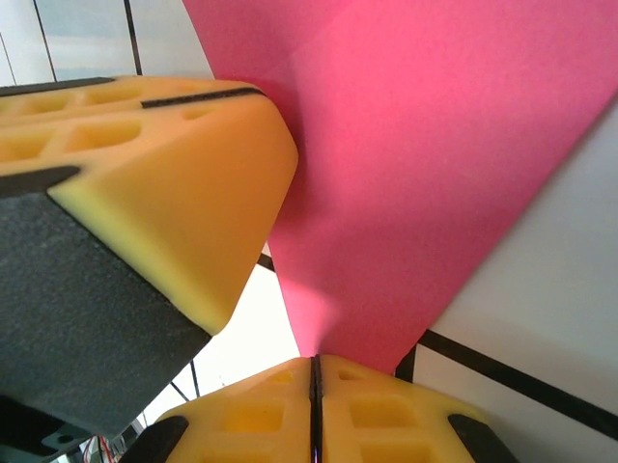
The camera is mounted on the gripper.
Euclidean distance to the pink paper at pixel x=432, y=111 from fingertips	6.7 centimetres
